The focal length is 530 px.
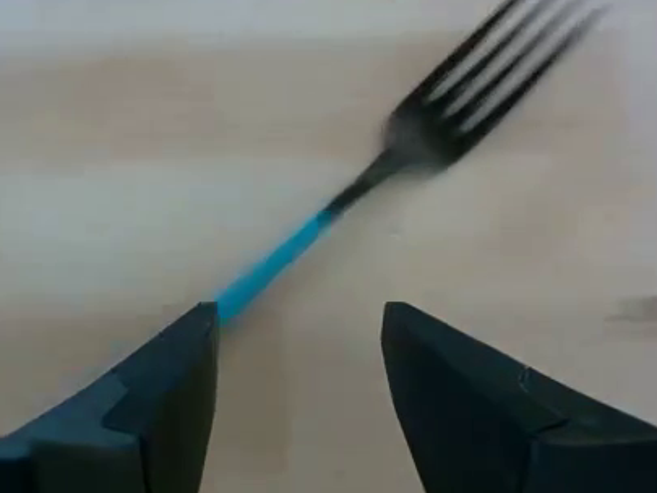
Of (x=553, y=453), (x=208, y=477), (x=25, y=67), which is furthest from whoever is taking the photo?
(x=25, y=67)

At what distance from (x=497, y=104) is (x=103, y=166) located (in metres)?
0.125

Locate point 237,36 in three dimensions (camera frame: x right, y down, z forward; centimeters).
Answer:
(-3.0, -7.0, 17.2)

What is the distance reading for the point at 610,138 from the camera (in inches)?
6.88

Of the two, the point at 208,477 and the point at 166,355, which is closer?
the point at 166,355

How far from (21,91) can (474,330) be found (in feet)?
0.525

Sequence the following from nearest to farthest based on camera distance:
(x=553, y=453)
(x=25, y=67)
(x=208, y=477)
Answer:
1. (x=553, y=453)
2. (x=208, y=477)
3. (x=25, y=67)

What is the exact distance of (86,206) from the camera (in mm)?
155

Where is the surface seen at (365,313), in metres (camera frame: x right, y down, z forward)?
(0.010, 0.019, 0.156)

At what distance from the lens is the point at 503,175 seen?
0.554ft

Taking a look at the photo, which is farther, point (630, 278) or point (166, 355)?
point (630, 278)

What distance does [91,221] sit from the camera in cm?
15.4

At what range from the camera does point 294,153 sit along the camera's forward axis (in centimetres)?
16.4

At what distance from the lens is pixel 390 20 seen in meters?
0.177

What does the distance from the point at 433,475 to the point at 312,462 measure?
0.064m

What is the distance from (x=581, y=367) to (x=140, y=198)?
137mm

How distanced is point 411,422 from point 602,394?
3.39 inches

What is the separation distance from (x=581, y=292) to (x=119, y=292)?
135 mm

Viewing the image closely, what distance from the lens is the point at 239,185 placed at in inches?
6.32

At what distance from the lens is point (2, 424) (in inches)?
5.49

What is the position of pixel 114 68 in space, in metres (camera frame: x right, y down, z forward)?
(-0.070, -0.058, 0.165)

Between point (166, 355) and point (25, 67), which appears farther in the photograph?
point (25, 67)

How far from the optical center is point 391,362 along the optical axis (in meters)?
0.107
